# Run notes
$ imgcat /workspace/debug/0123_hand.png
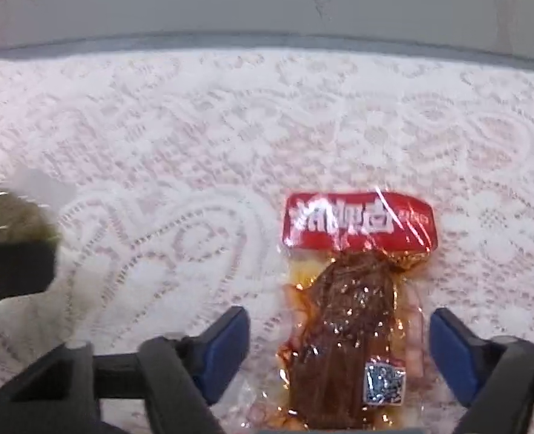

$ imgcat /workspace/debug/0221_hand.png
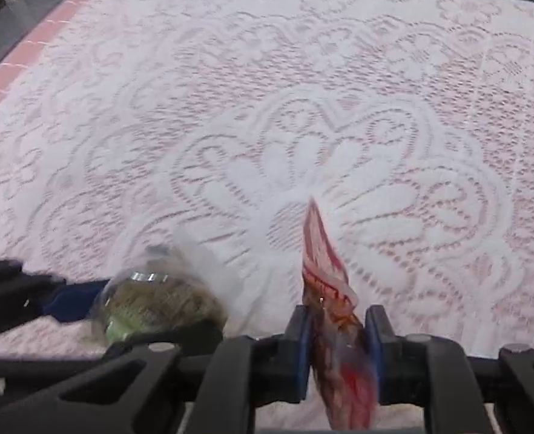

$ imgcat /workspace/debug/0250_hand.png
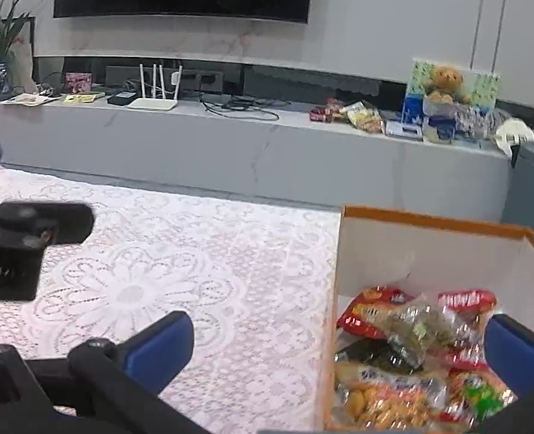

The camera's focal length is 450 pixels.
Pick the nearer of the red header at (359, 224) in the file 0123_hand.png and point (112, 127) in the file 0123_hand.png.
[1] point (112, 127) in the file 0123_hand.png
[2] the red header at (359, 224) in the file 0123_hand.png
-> [2]
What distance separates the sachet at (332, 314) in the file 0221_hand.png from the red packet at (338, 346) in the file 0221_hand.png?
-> 0.4 inches.
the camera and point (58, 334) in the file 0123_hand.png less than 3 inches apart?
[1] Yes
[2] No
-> [2]
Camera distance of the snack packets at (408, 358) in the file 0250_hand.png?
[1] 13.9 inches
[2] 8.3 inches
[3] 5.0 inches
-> [1]
